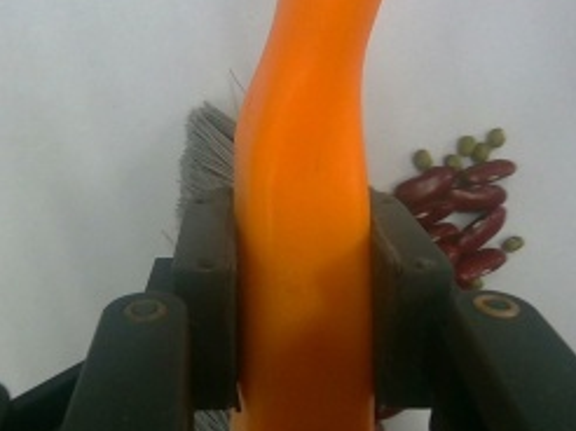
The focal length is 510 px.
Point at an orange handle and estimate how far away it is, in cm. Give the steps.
Location: (303, 425)
Edge pixels: (239, 233), (367, 239)
Size in the image = √((367 - 239)² + (239 - 233)²) = 128 px
Actual size ≈ 2.2 cm
Distance = focal length · actual size / size in the image = 510 · 2.2 / 128 = 8.8 cm
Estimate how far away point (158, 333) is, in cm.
6.9
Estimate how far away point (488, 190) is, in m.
0.133
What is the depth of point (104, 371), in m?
0.062
